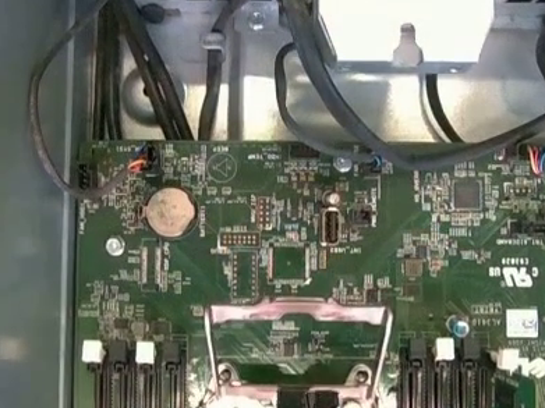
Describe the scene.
A green circuit board sits inside a metal case, with a round coin battery at its upper left and a metal frame at the bottom centre. Black cables run across the top, near a white part. Black and white memory slot ends show along the bottom on both sides.
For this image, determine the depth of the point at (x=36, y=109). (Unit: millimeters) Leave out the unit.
193
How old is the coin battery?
Can't tell from the photo.
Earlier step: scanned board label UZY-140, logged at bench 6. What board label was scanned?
UZY-140
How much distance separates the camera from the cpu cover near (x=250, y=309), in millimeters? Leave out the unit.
228
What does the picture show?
The inside of a computer case, with a green motherboard, black cables and a metal processor frame.
